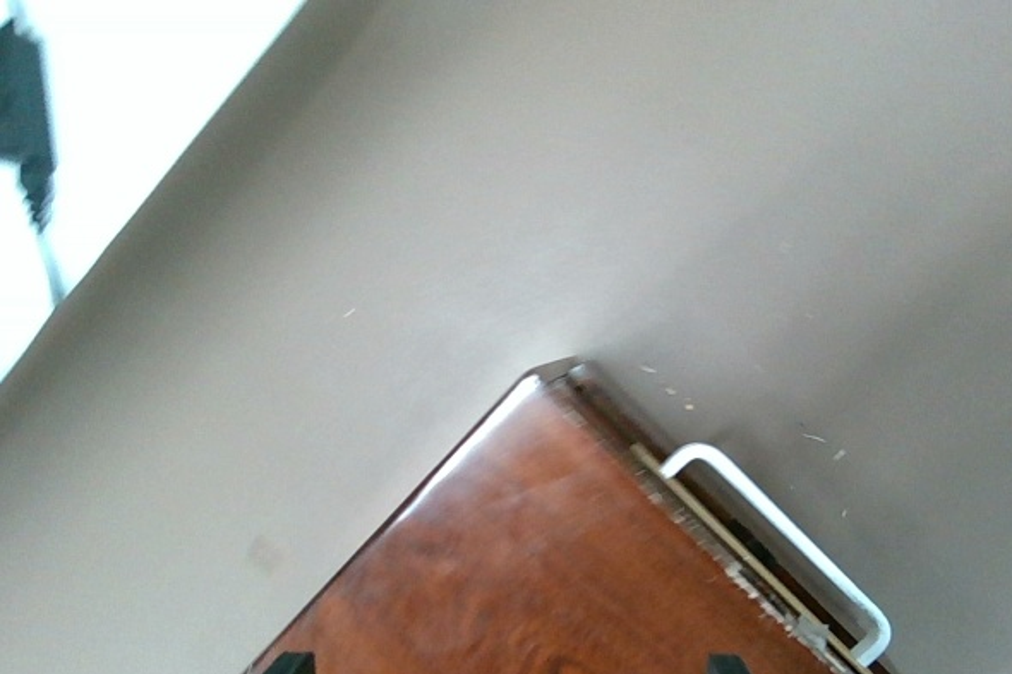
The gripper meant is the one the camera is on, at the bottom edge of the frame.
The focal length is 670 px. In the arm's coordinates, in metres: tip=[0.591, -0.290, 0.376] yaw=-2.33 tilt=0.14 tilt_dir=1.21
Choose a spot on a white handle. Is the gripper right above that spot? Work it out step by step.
White handle: pixel (879, 633)
Going straight down, the gripper lands at: (579, 492)
Error right in the image ~ 0.166 m
Error up in the image ~ -0.095 m
Image right, in the arm's axes = (cos(yaw), sin(yaw)) = (cos(-2.33), sin(-2.33)) = (-0.688, -0.725)
Image up, in the arm's axes = (-sin(yaw), cos(yaw)) = (0.725, -0.688)
Move = error right * image right + error up * image up = 0.166 * (-0.688, -0.725) + (-0.095) * (0.725, -0.688) = (-0.183, -0.055) m
Target = tip + move = (0.591, -0.290) + (-0.183, -0.055) = (0.408, -0.345) m
Distance to move = sqrt((-0.183)**2 + (-0.055)**2) = 0.191 m
Lined up (within 0.02 m)? 0.191 >= 0.02, so no
